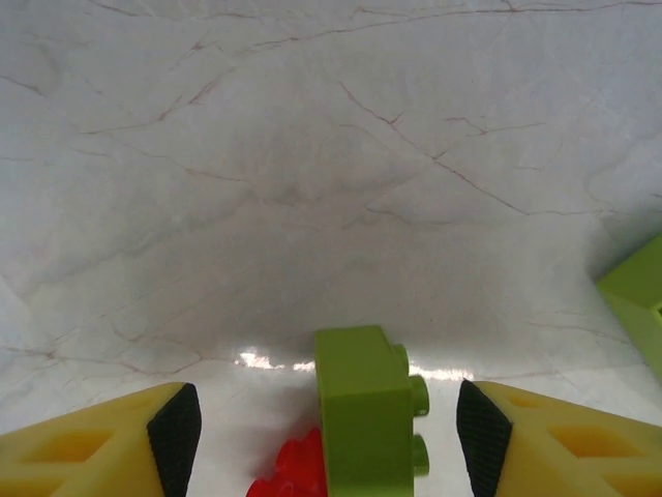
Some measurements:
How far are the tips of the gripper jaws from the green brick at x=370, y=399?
1.4cm
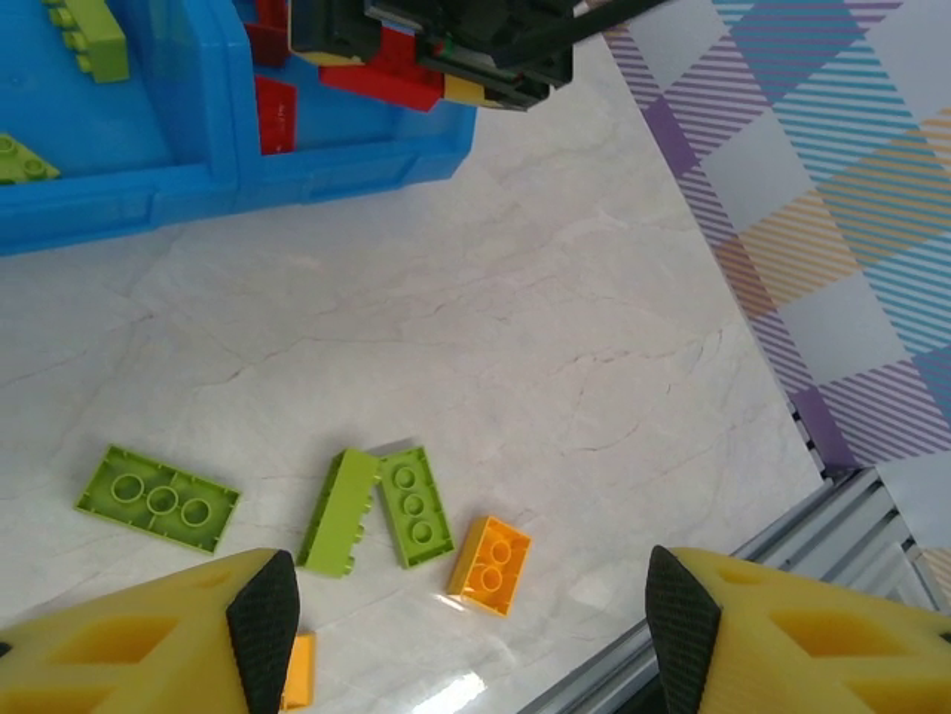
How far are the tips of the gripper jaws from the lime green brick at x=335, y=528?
21.4cm
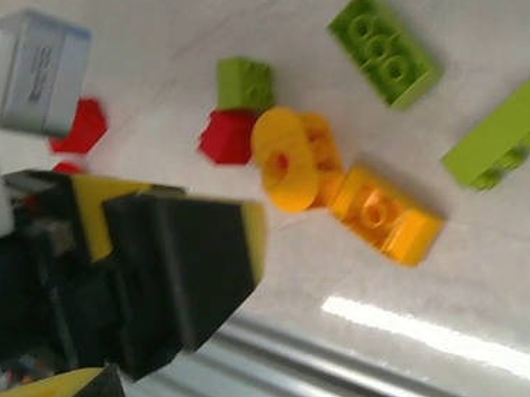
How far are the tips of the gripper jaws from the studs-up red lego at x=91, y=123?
40.7cm
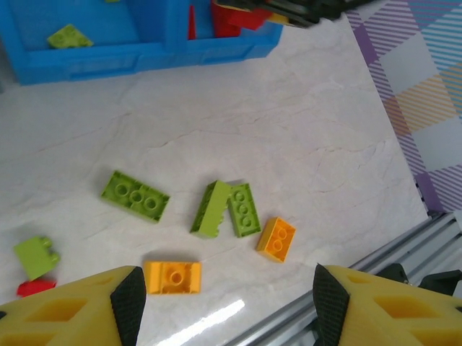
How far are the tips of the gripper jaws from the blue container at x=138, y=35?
34.9cm
